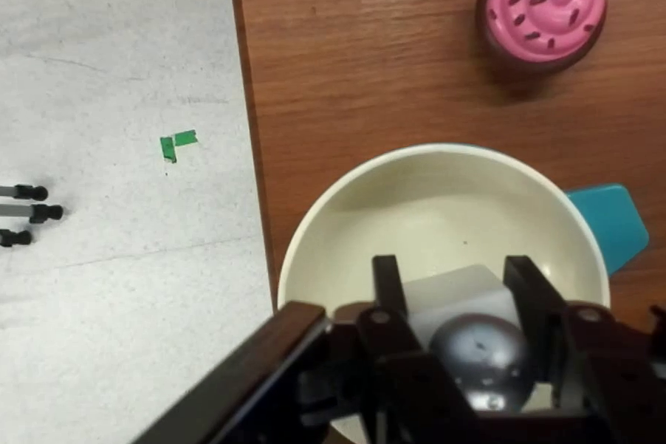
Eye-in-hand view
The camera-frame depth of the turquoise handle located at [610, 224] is 198 millimetres.
